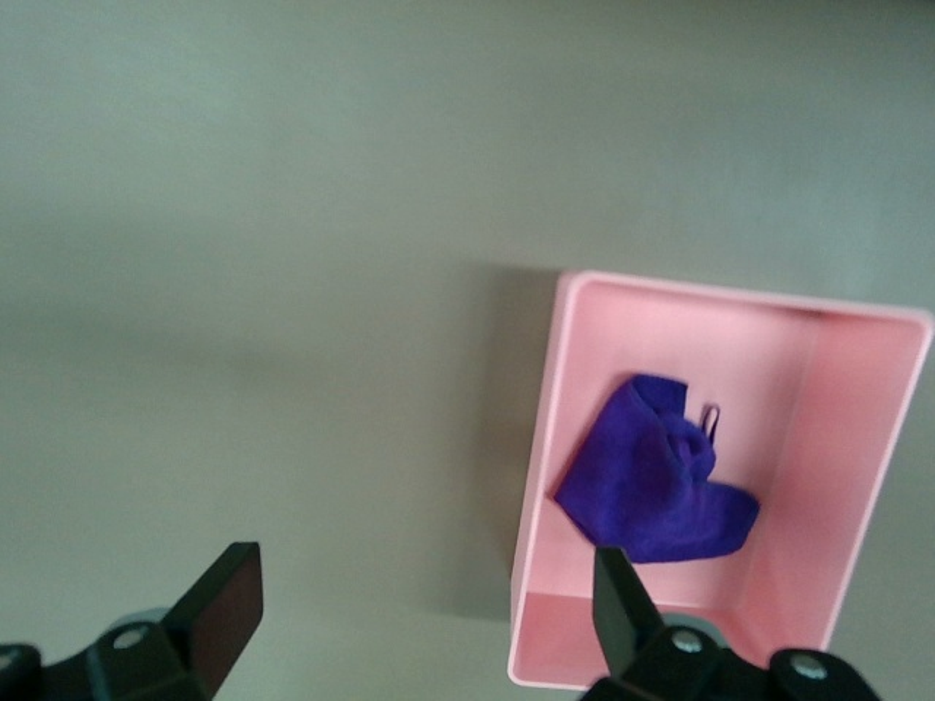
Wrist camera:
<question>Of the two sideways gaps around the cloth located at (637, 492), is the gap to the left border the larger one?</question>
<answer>yes</answer>
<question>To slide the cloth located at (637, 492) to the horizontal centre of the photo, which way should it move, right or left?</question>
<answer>left</answer>
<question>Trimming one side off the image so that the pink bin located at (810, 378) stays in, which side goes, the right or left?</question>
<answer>left</answer>
